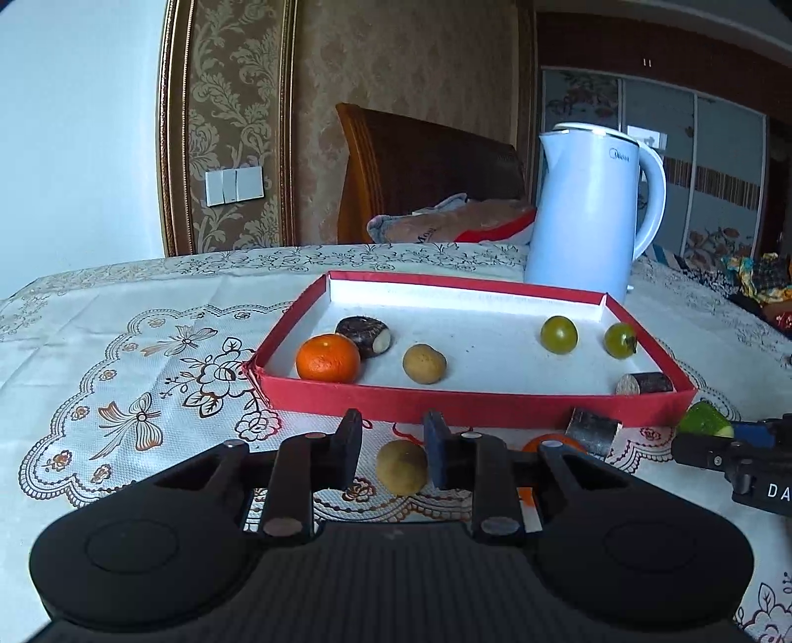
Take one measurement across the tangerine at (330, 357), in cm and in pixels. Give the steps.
Actual span ≈ 4.4 cm
Opposite edges: (296, 356), (360, 359)
Apparent span = √((360 - 296)² + (359 - 356)²) = 64 px
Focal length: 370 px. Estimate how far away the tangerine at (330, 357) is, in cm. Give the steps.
Distance = focal length · actual span / apparent span = 370 · 4.4 / 64 = 25.4 cm
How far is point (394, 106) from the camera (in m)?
1.33
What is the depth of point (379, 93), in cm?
123.9
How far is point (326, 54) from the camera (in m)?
0.98
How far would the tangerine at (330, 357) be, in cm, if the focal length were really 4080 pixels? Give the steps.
Distance = focal length · actual span / apparent span = 4080 · 4.4 / 64 = 280.5 cm
